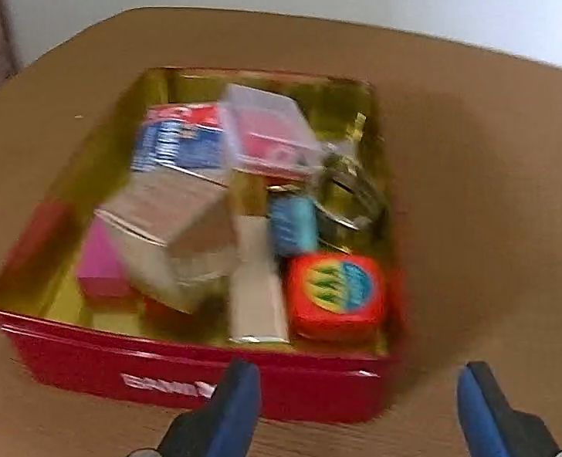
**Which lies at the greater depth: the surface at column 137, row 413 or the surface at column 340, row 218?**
The surface at column 340, row 218

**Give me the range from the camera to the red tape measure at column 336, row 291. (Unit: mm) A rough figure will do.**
220 millimetres

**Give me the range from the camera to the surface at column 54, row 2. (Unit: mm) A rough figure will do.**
703 millimetres

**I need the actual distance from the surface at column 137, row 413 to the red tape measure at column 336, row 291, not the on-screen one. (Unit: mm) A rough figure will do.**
112 millimetres

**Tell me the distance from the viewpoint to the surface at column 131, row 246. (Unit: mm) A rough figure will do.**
201 millimetres

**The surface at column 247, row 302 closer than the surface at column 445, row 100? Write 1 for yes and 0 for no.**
1

